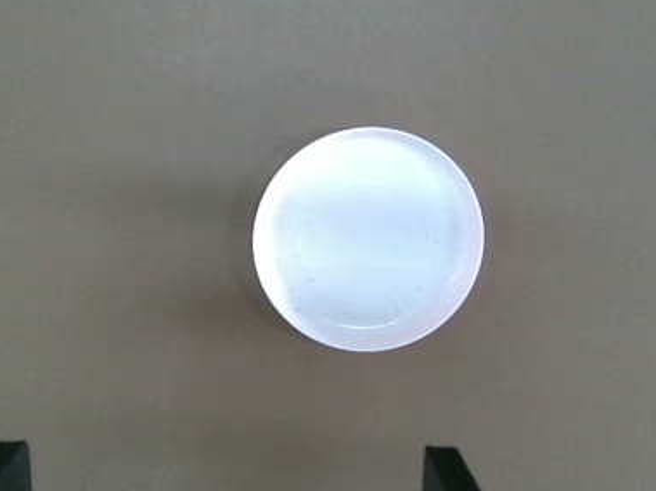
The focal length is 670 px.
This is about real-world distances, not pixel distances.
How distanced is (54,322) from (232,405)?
0.170m

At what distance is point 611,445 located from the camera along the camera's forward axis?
0.616 meters

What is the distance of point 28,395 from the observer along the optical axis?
575 millimetres

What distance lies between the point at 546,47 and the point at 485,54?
0.156 feet

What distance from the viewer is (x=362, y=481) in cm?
61.2

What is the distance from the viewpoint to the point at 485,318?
582 millimetres

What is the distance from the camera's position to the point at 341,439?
23.66 inches

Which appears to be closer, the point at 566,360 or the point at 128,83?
the point at 128,83

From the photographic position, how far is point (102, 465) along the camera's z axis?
0.594 metres

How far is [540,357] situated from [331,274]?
197mm

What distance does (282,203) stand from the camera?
54.1cm

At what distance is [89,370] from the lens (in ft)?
1.878

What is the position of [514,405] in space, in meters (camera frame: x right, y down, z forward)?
(0.162, 0.139, 0.602)

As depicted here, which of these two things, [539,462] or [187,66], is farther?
[539,462]

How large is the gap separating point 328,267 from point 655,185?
0.902 feet

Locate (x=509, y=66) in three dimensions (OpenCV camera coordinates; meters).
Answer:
(0.143, -0.142, 0.533)

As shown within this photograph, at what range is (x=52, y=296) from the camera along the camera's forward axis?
1.821 ft

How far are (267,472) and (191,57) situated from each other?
366mm

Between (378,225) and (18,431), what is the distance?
14.42 inches

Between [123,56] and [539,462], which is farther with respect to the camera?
[539,462]

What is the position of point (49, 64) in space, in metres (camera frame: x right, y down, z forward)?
(-0.221, -0.144, 0.511)
